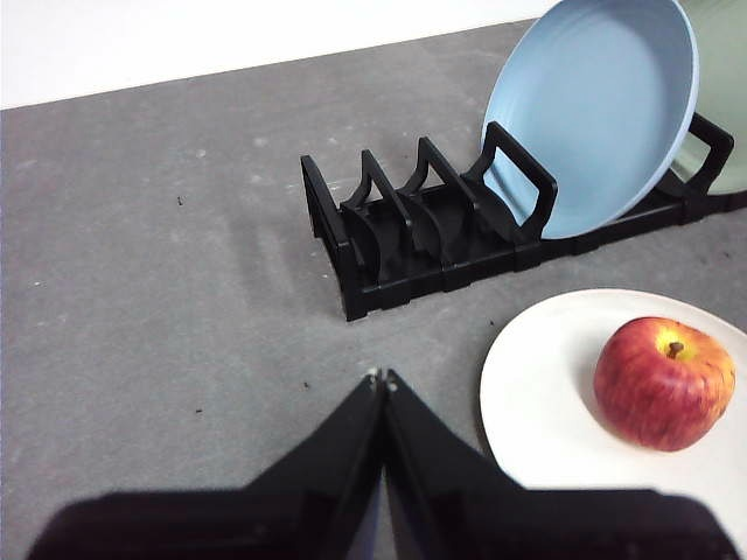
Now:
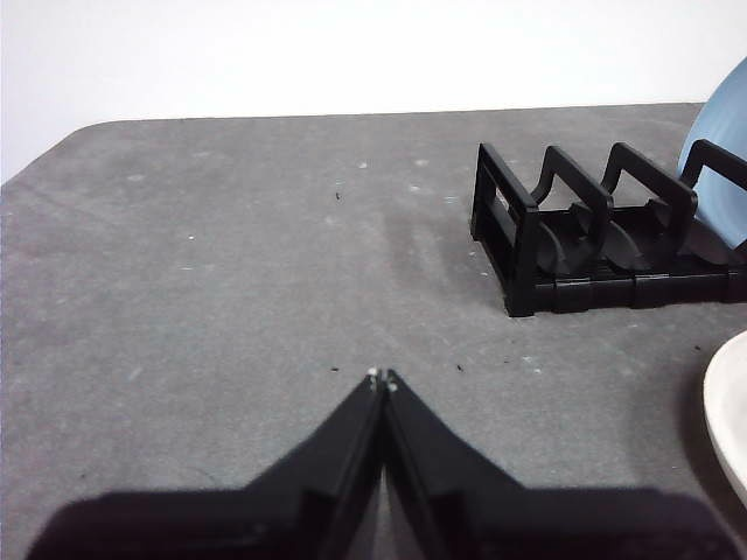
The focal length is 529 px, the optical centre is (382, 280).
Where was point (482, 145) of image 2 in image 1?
[302, 158]
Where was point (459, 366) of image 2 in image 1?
[306, 384]
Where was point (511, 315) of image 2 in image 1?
[348, 320]
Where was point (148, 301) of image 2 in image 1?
[10, 371]
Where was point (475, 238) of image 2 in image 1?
[316, 235]
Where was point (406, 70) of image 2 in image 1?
[230, 25]
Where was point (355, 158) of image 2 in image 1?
[192, 144]
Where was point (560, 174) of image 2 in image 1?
[374, 179]
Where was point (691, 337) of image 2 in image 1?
[488, 313]
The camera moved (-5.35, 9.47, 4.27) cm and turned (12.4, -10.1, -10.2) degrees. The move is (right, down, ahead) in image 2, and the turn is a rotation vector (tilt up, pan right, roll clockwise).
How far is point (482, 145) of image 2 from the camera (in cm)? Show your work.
In image 1: (302, 158)
Lens distortion: small
With the camera's turn undone = (302, 158) rotated by (-12.4, 10.1, 10.2) degrees = (409, 271)
Shift in y = 271 - 145 = 126 px
Pixels from centre = 271 - 280 = -9 px
Depth = (focal length * move down - pixels from centre * move ahead) / shift = (529 * 9.47 - (-9) * 4.27) / 126 = (5009.63 - (-38.43)) / 126 = 5048.06 / 126 = 40.1 cm
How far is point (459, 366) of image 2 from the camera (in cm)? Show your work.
In image 1: (306, 384)
Lens distortion: small
With the camera's turn undone = (306, 384) rotated by (-12.4, 10.1, 10.2) degrees = (369, 500)
Shift in y = 500 - 366 = 134 px
Pixels from centre = 500 - 280 = 220 px
Depth = (focal length * move down - pixels from centre * move ahead) / shift = (529 * 9.47 - 220 * 4.27) / 134 = (5009.63 - 939.4) / 134 = 4070.23 / 134 = 30.4 cm
